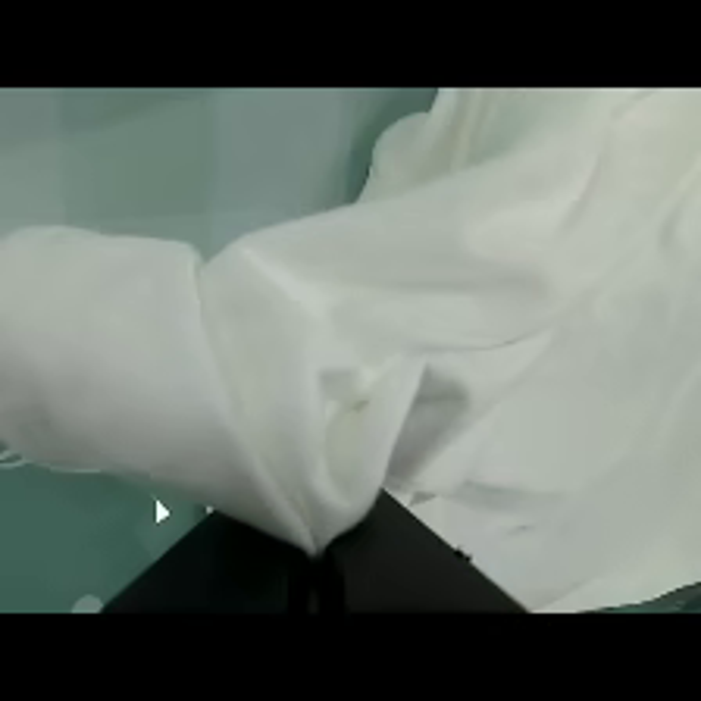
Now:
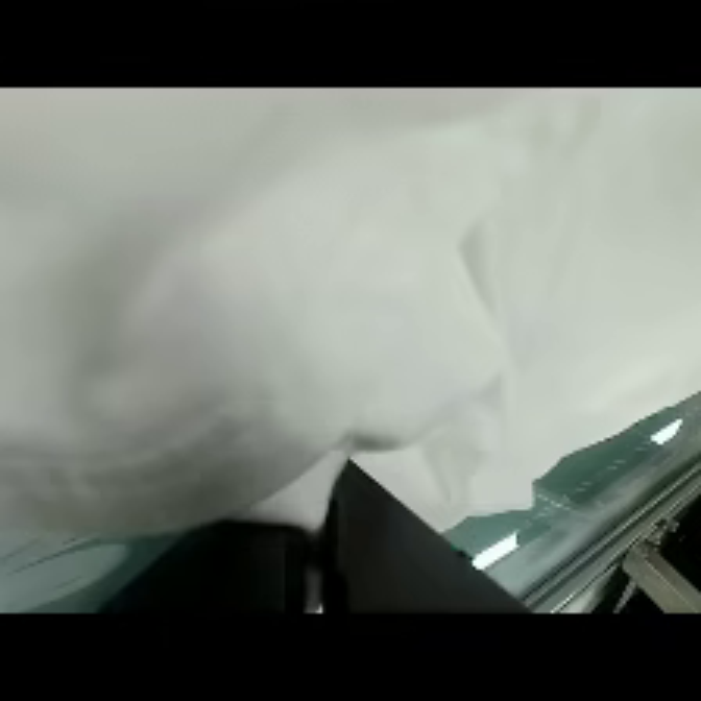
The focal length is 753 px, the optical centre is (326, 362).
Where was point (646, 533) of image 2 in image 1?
out of view
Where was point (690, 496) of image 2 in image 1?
out of view
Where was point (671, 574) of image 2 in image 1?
out of view
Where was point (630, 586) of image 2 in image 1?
out of view
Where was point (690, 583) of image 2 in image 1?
out of view
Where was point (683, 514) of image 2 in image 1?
out of view
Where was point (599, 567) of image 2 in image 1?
out of view
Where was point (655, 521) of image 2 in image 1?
out of view
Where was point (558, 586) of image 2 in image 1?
out of view
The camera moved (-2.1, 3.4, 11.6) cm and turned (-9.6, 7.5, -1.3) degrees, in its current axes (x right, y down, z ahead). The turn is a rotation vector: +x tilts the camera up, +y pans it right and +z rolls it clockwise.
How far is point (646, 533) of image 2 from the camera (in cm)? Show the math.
Same point in image 1: out of view, so can't triangulate
Depth ≈ 50.8 cm
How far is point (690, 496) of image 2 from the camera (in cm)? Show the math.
Same point in image 1: out of view, so can't triangulate
Depth ≈ 54.8 cm
